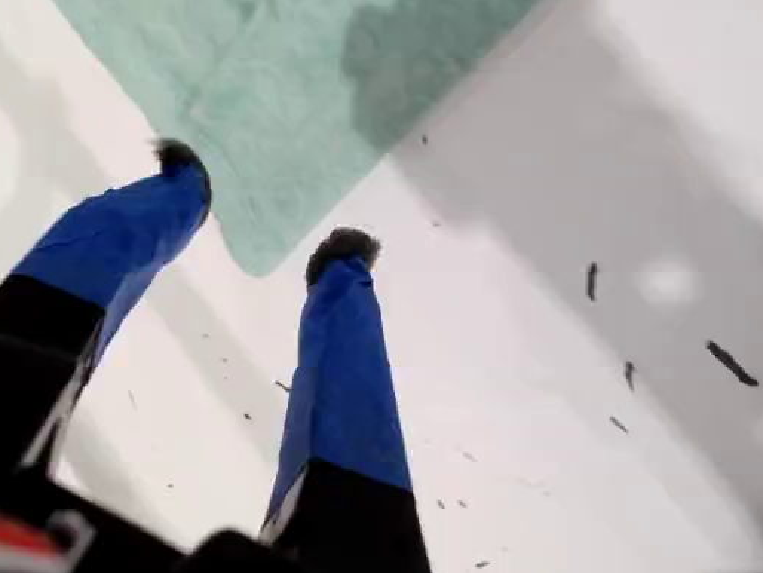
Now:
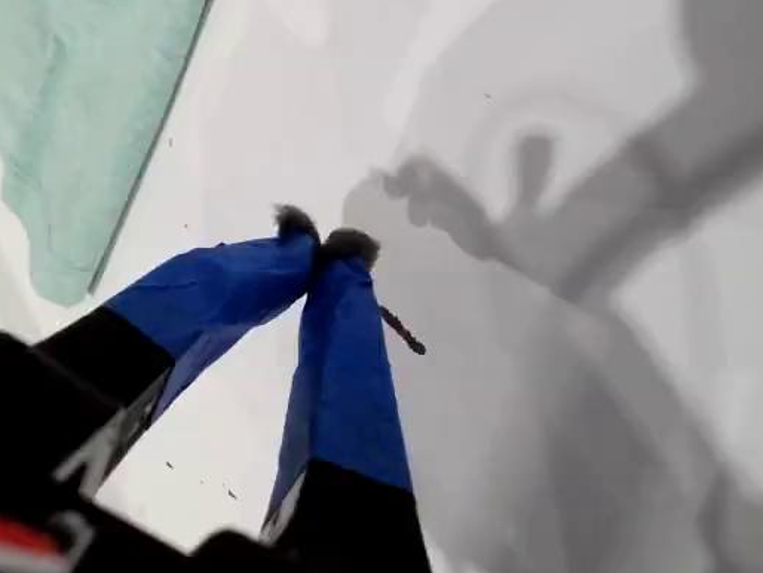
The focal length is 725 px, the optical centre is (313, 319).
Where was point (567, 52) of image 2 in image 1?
out of view
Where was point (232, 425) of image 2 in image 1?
[490, 408]
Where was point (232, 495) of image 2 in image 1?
[479, 465]
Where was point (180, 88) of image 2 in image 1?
[460, 87]
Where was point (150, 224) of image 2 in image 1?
[393, 214]
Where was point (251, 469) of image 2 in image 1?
[510, 447]
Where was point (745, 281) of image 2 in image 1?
out of view
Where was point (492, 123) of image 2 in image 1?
out of view
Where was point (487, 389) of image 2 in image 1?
out of view
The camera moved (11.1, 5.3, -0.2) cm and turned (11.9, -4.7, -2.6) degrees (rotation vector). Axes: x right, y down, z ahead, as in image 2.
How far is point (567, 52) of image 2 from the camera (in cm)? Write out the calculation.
Match in image 1: out of view, so can't triangulate
Depth ≈ 14.3 cm
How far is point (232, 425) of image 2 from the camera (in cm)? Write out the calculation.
Match in image 1: (490, 408)
Lens distortion: small
With the camera's turn undone = (490, 408) rotated by (-11.9, 4.7, 2.6) degrees = (557, 582)
Parallax in x = 557 - 232 = 325 px
Pixels from centre = 557 - 313 = 244 px
Depth = (focal length × move right - pixels from centre × move ahead) / parallax = (725 × 11.1 - 244 × (-0.2)) / 325 = (8047.5 - (-48.8)) / 325 = 8096.3 / 325 = 24.9 cm
